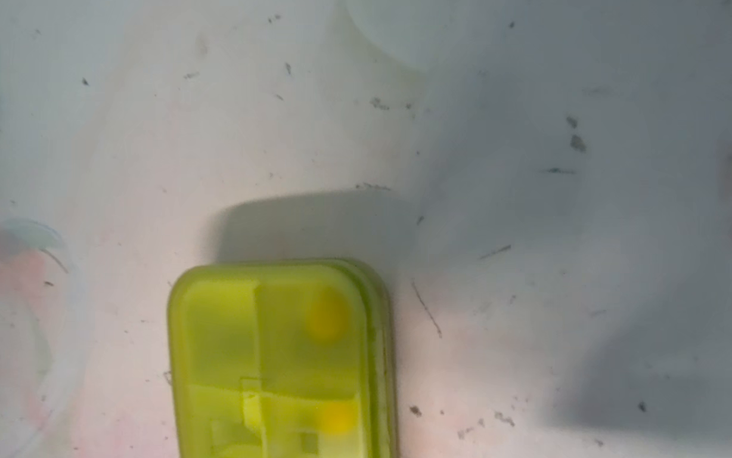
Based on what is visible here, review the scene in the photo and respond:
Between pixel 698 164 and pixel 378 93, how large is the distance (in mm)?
83

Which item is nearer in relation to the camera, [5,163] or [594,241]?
[594,241]

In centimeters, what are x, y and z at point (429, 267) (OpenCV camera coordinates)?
(1.9, 1.1, 11.9)

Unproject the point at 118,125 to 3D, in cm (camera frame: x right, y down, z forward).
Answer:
(-9.4, -3.6, 16.2)

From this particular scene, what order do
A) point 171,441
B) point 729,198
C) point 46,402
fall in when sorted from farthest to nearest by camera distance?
point 46,402, point 171,441, point 729,198

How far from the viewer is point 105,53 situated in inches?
6.42

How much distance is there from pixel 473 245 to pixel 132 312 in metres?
0.138

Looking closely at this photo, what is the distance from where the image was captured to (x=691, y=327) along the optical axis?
0.096 m

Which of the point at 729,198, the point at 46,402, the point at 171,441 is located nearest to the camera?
the point at 729,198

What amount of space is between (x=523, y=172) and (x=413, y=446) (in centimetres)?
8.4

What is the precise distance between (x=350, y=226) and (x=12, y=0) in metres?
0.172

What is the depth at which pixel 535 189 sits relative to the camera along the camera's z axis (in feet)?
0.357

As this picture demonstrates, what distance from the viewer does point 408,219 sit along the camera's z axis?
0.122 meters

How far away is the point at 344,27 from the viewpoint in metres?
0.128

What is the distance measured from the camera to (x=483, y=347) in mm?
114

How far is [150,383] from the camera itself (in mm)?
162

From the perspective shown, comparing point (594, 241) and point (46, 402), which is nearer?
point (594, 241)

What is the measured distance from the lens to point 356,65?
0.415 ft

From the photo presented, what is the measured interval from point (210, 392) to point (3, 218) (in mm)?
143

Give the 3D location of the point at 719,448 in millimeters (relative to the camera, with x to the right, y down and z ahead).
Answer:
(89, 51, 93)

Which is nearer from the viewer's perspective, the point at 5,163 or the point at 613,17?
the point at 613,17

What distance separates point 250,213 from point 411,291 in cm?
6.2

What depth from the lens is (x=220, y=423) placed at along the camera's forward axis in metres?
0.123
